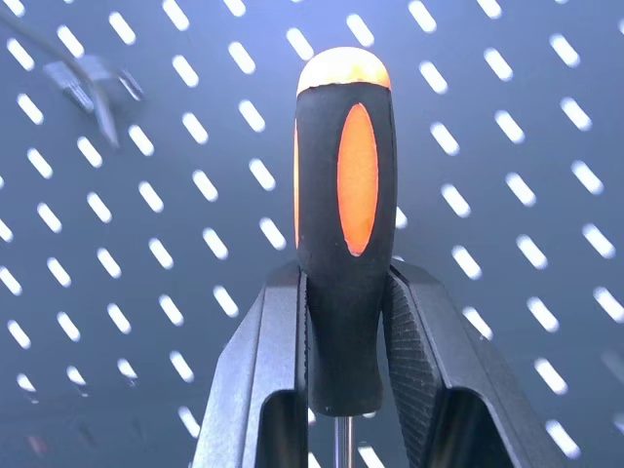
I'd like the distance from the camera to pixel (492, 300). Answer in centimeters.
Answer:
14.0 centimeters or so.
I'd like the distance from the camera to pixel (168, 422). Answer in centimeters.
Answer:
15.0 centimeters or so.
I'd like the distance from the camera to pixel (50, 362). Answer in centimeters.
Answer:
15.4 centimeters or so.
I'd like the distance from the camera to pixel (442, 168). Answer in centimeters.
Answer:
14.2 centimeters or so.
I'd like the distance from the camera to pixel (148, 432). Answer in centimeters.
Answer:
15.1 centimeters or so.
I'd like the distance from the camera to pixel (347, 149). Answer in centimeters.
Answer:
7.8 centimeters or so.
